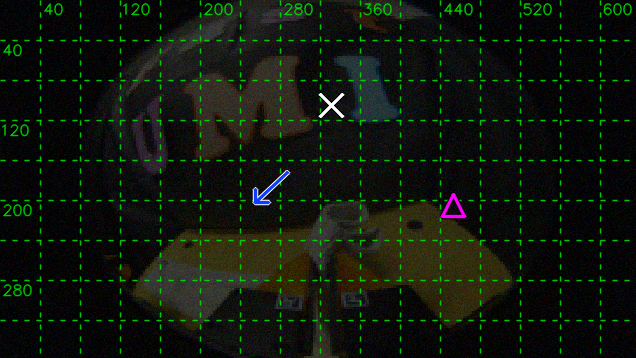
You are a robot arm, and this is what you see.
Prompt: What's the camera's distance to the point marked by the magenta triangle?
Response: 398 millimeters

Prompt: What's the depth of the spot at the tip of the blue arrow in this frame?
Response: 386 millimeters

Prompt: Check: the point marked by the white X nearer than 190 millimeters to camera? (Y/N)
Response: N

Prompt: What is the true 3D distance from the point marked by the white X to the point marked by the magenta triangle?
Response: 526 millimeters

